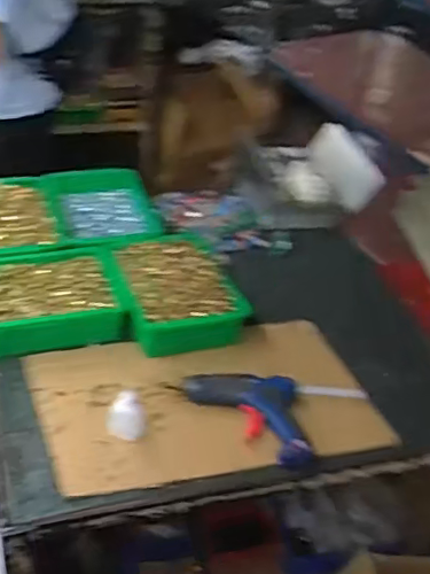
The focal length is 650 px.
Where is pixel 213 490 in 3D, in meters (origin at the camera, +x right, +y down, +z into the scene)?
(-0.001, 0.281, 0.866)

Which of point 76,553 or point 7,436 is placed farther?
point 76,553

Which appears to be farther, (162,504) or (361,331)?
(361,331)

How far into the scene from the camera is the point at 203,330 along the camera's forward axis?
105.7 centimetres

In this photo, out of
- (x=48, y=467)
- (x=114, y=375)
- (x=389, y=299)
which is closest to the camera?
(x=48, y=467)

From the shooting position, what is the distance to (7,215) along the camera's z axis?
1.203 m

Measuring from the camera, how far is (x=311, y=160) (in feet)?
5.306

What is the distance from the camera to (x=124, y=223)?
4.345 feet

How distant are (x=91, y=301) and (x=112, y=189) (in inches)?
14.55

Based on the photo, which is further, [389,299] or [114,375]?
[389,299]

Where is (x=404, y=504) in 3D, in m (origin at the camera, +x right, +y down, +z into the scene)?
(0.373, 0.434, 1.286)

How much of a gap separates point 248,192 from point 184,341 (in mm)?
484

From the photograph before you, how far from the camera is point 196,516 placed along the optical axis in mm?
1173

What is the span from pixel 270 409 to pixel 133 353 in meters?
0.251

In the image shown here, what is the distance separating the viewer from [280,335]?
1130 mm

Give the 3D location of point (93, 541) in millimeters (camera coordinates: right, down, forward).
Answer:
(-228, 479, 1148)

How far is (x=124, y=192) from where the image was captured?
1375 mm

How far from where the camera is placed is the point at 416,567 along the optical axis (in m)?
1.258

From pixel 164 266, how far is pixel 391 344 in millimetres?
550

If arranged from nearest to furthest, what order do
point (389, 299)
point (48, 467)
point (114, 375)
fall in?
point (48, 467) → point (114, 375) → point (389, 299)

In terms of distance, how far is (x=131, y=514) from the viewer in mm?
836

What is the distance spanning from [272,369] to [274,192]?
18.35 inches

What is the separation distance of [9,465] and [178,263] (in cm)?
45.9
